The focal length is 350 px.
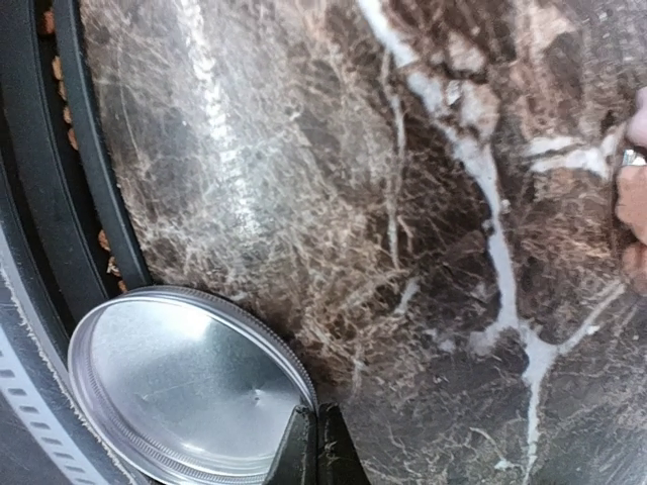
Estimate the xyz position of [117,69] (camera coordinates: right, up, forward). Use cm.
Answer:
(-5.3, 4.7, 7.5)

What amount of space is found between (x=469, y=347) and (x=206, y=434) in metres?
0.096

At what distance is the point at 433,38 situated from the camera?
0.070 metres

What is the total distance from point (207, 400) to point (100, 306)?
0.046m

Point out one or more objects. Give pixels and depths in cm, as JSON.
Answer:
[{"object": "black rail", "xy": [40, 202], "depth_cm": 8.8}, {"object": "round metal lid", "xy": [182, 384], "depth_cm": 10.3}]

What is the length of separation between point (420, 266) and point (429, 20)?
6.3 cm

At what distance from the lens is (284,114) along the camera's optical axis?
0.078 meters

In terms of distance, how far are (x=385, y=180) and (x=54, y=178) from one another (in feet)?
0.322

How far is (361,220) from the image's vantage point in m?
0.085

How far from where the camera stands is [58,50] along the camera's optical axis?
7.4cm

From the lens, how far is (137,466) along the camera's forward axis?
103 millimetres

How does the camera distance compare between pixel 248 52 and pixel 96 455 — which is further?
pixel 96 455

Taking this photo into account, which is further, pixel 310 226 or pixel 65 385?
pixel 65 385

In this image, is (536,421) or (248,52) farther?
(536,421)

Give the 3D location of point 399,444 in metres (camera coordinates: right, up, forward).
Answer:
(0.031, -0.073, 0.108)

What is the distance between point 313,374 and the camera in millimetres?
100

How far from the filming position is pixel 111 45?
73 mm

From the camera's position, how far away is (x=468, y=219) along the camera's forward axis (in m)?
0.083
